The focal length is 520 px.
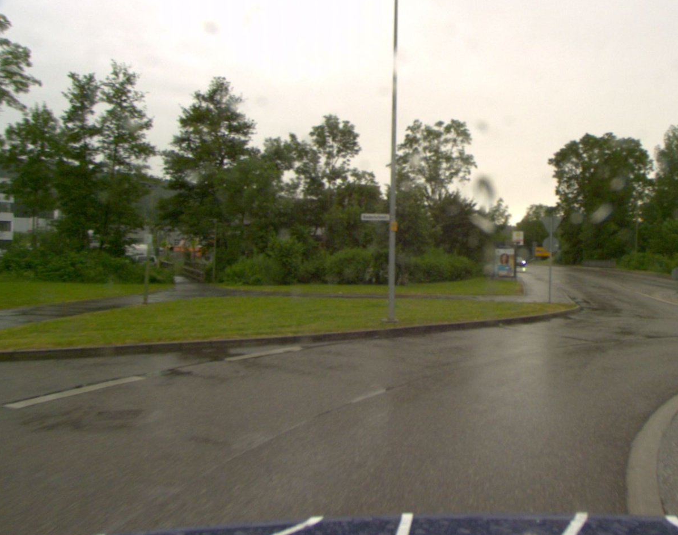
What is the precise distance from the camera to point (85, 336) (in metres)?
11.7

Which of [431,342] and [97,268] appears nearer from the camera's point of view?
[431,342]

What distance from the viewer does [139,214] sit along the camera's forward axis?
34.7 metres

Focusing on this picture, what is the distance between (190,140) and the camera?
4385 centimetres

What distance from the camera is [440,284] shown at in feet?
112

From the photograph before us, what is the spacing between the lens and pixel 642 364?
8.32 meters

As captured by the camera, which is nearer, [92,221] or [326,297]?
[326,297]

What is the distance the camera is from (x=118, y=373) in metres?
8.44

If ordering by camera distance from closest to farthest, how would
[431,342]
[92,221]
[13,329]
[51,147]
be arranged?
[431,342] → [13,329] → [92,221] → [51,147]

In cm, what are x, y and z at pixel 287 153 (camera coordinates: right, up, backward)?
(-394, 966, -4415)

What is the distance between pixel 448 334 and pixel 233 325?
5.23m

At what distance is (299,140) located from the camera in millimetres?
48632

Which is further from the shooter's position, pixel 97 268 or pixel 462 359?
pixel 97 268

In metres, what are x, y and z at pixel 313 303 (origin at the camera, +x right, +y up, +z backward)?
(-0.75, -1.29, -19.25)

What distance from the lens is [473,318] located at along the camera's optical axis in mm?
14932

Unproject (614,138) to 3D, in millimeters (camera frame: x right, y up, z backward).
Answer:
(37667, 17503, -65189)

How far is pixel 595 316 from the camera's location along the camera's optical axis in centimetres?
1744

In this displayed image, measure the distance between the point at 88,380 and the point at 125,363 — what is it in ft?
4.19

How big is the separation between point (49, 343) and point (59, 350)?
1151mm

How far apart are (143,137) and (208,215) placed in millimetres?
8940

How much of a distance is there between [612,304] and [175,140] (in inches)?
1390

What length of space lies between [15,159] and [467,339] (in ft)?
119

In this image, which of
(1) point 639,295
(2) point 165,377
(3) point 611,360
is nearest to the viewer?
(2) point 165,377
